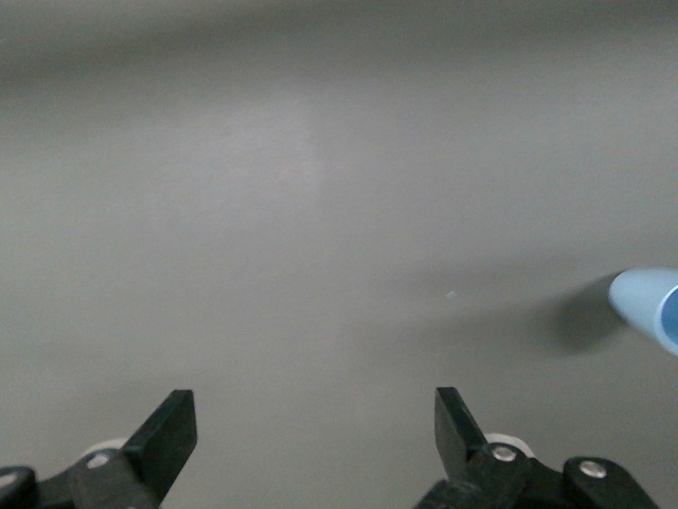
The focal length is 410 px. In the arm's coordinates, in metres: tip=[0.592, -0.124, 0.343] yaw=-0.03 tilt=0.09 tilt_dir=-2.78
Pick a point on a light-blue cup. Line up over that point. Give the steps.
Light-blue cup: pixel (643, 294)
Going straight down, the gripper lands at: (356, 275)
Offset right in the image ≈ 0.300 m
Offset up in the image ≈ -0.010 m
Image right, in the arm's axes = (cos(yaw), sin(yaw)) = (cos(-0.03), sin(-0.03)) = (1.000, -0.030)
Image up, in the arm's axes = (-sin(yaw), cos(yaw)) = (0.030, 1.000)
Move = offset right × image right + offset up × image up = 0.300 × (1.000, -0.030) + (-0.010) × (0.030, 1.000) = (0.300, -0.019) m
New position = tip + move = (0.592, -0.124) + (0.300, -0.019) = (0.892, -0.143) m
Length of the move = √(0.300² + (-0.019)²) = 0.301 m
Lined up to begin with (within 0.02 m)? 0.301 ≥ 0.02, so no
